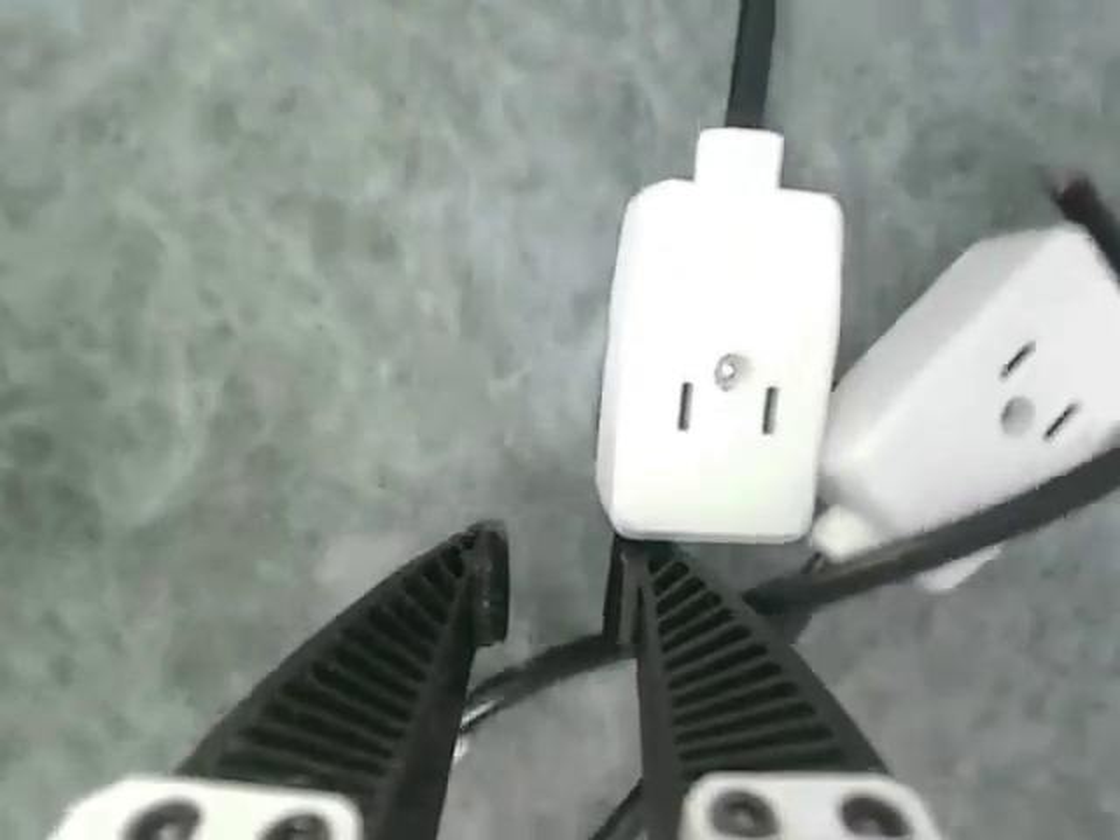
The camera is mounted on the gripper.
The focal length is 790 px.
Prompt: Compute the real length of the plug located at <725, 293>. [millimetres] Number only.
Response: 60

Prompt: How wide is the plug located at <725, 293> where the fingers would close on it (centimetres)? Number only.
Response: 3.3

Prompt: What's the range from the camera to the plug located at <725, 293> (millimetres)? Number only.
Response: 113

